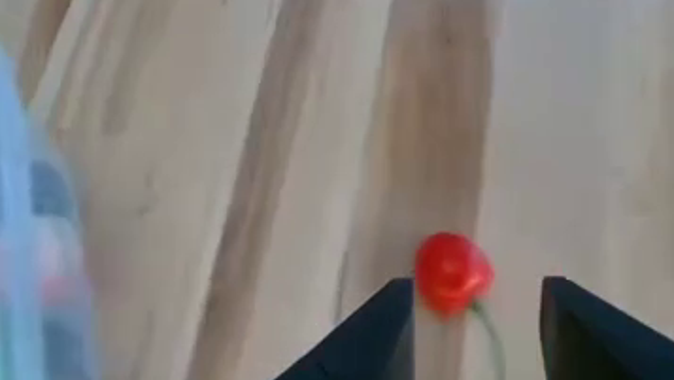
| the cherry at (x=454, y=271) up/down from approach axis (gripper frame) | down 0.029 m |
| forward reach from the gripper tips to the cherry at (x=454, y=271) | 0.069 m |
